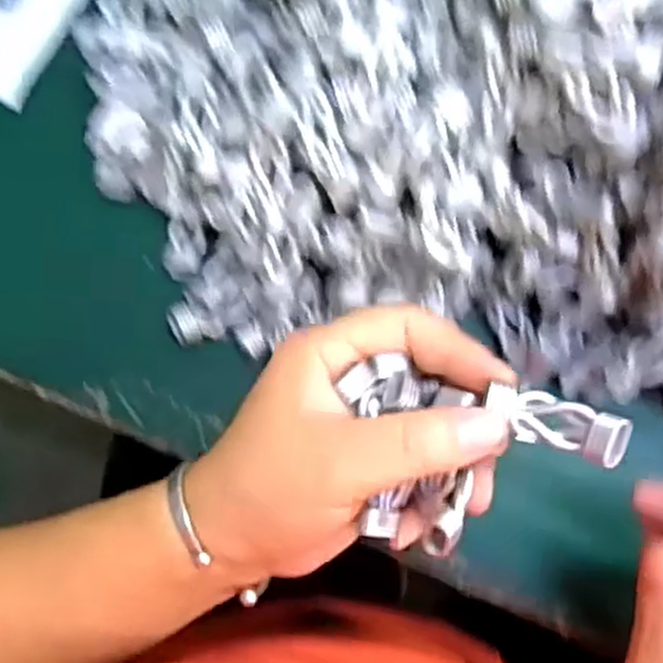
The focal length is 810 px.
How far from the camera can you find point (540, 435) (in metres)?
0.257

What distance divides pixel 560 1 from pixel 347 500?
0.159m

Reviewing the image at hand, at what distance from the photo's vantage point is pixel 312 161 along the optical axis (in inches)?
12.31

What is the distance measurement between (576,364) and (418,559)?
108 mm

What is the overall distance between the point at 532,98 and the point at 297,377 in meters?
0.124

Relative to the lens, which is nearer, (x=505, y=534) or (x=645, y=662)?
(x=645, y=662)

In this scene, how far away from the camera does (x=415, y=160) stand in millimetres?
292

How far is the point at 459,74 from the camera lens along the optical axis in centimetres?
29.2

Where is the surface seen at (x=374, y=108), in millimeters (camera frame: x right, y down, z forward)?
(15, -74, 296)

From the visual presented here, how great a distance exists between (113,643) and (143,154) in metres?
0.200

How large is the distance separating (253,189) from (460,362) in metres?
0.114

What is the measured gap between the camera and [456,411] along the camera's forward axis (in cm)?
25.3

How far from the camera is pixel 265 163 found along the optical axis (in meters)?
0.322

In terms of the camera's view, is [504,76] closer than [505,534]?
Yes

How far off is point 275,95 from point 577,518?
225mm

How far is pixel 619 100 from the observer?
27.3cm

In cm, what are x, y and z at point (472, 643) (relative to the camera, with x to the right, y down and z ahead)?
(8.2, 18.1, 45.0)

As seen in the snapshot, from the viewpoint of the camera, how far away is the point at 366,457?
0.814ft

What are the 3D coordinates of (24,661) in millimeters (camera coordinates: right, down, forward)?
(-112, 120, 278)

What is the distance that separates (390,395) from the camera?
0.890 ft
